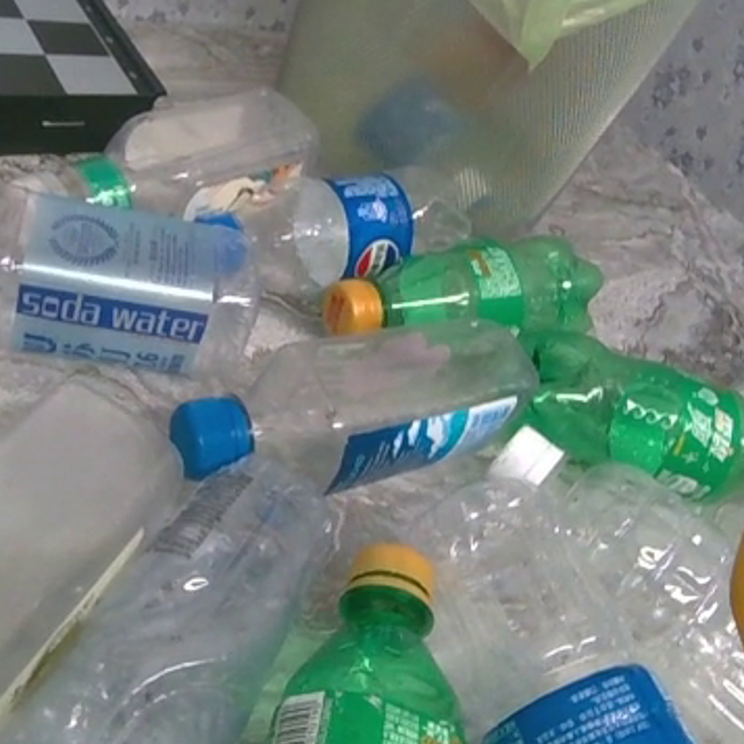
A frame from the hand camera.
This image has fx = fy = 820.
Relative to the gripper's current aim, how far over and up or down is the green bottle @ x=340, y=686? 0.7 centimeters to the right, 13.8 centimeters down
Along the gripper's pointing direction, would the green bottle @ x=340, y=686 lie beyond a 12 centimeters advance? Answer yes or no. no
